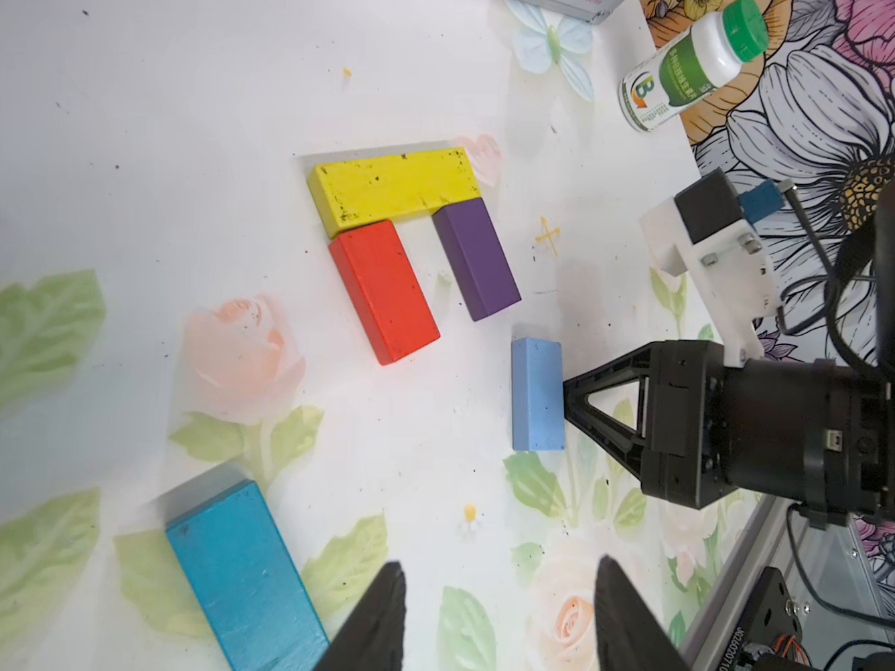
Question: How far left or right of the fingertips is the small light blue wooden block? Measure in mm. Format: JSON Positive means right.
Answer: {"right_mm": 19}

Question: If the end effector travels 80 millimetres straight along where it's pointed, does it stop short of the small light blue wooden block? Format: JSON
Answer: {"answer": true}

